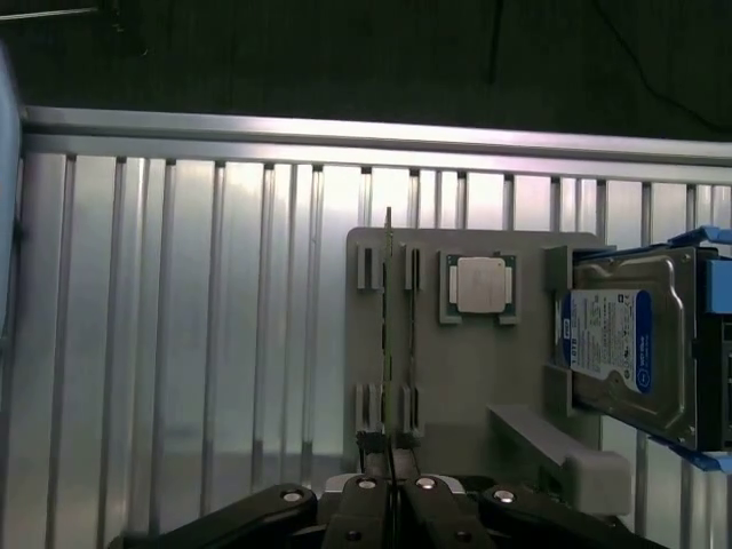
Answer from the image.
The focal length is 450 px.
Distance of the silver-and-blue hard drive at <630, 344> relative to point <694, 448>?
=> ~6.4 centimeters
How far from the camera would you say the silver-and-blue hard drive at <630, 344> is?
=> ~26.4 centimeters
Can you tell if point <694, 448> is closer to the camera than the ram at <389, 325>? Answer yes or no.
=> Yes
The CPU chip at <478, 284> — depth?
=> ~34.9 centimeters
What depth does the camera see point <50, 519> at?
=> ~34.9 centimeters
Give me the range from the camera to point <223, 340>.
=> ~36.1 centimeters
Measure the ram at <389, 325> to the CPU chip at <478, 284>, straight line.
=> ~7.6 centimeters
